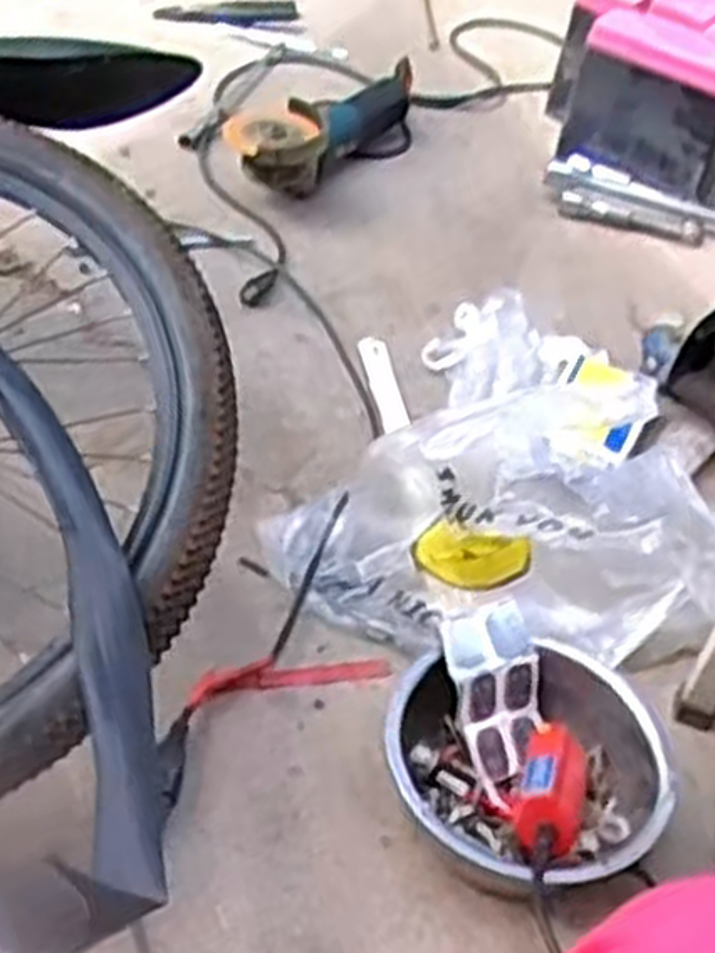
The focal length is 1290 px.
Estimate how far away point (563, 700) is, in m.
0.810
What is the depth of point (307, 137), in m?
1.405
